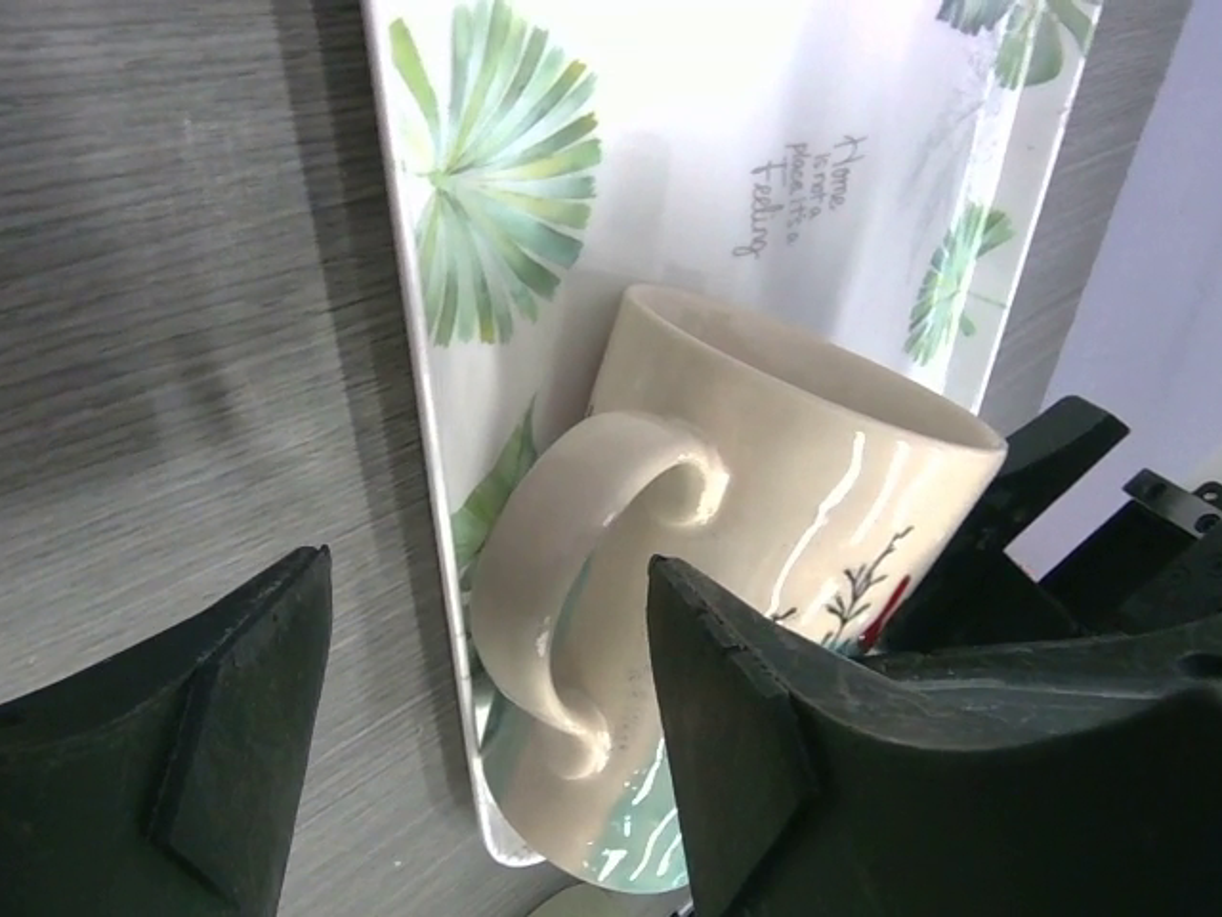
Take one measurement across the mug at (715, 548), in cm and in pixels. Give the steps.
True span ≈ 15.8 cm
Edges: (542, 854), (832, 344)
Span in the image = √((832 − 542)² + (854 − 344)²) = 587 px
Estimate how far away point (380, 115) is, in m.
0.15
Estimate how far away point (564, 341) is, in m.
0.21
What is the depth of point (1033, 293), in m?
0.44
